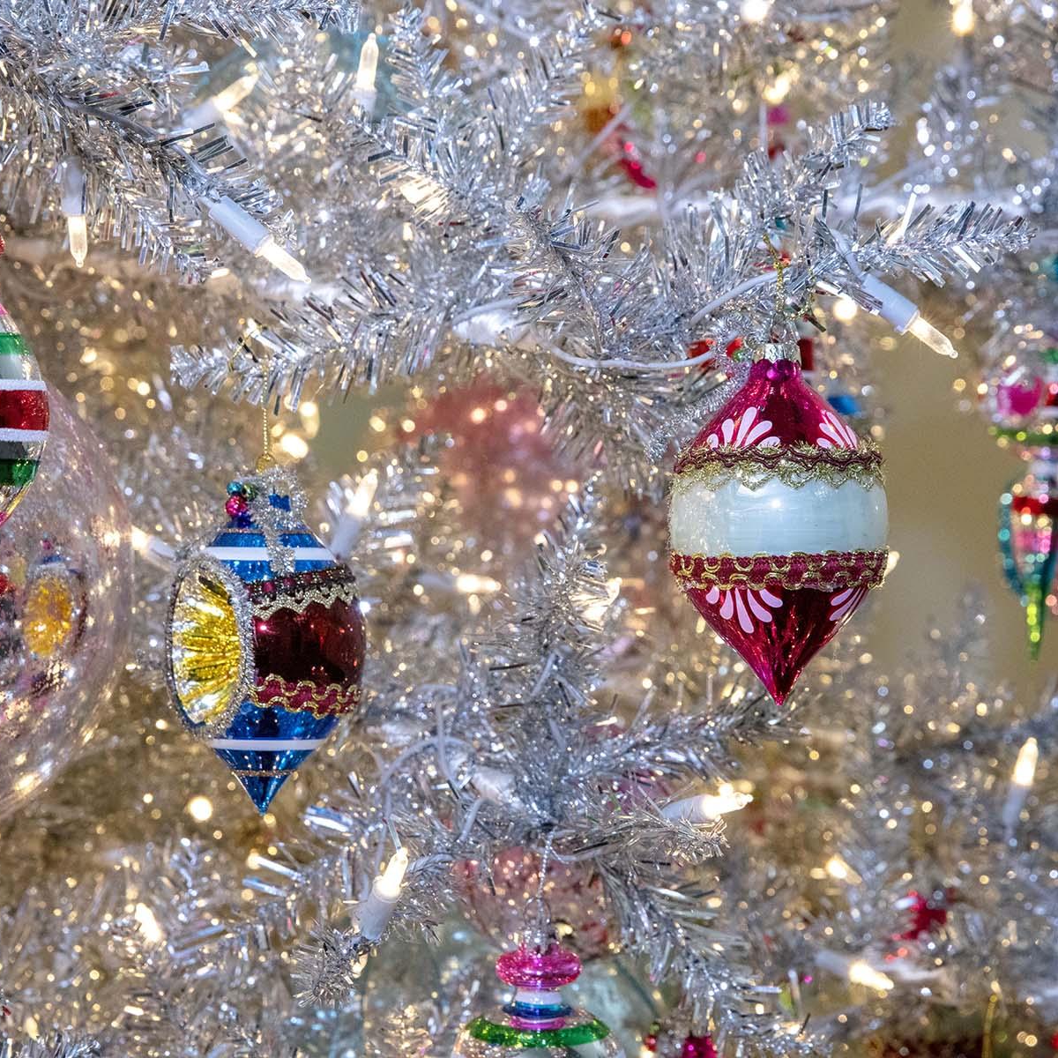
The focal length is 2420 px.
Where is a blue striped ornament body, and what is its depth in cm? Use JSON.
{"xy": [265, 637], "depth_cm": 78.2}
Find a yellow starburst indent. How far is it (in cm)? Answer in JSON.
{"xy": [204, 646], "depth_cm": 79.3}
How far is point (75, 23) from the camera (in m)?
0.732
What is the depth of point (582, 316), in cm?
79.7
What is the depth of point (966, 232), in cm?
74.6
